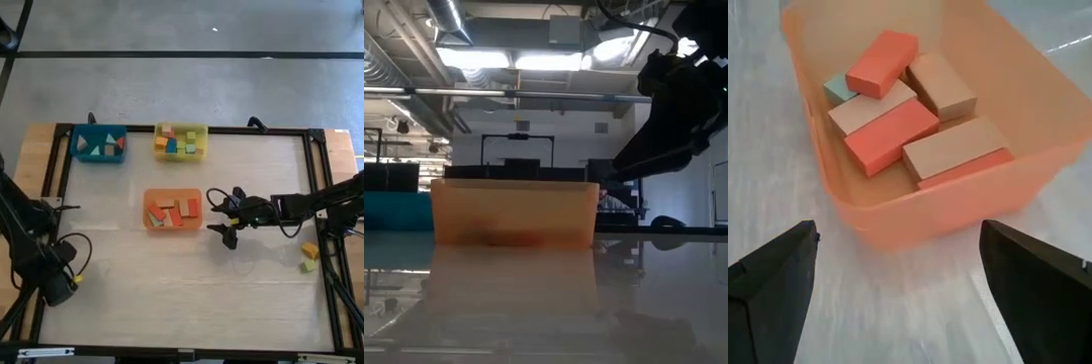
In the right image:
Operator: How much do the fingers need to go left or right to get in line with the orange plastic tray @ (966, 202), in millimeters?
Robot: 38 mm to the right
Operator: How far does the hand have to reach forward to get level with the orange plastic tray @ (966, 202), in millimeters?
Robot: about 47 mm
